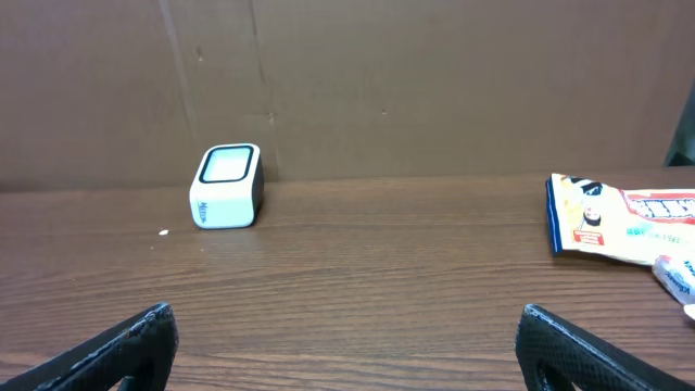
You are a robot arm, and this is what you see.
jaw tips to the packet seen at x=631, y=226 forward along the approach axis ... 0.26 m
sideways offset of the packet seen at x=631, y=226 from fingertips ... Right by 0.31 m
